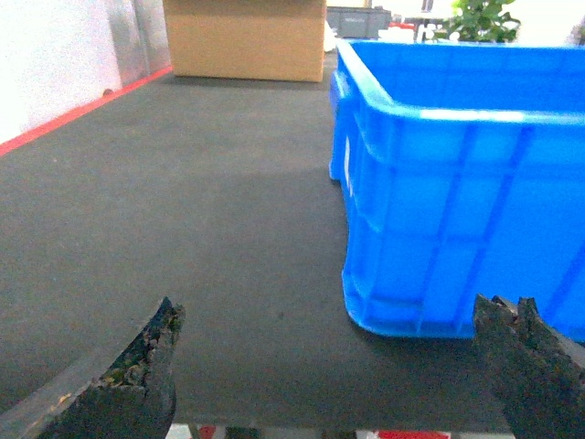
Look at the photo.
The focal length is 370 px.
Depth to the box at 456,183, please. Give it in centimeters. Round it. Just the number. 20
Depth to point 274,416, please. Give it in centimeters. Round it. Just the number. 23
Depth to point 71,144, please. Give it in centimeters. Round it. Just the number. 60
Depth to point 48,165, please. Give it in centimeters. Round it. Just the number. 53
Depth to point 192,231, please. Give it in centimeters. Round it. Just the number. 39
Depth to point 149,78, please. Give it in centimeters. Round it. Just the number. 114
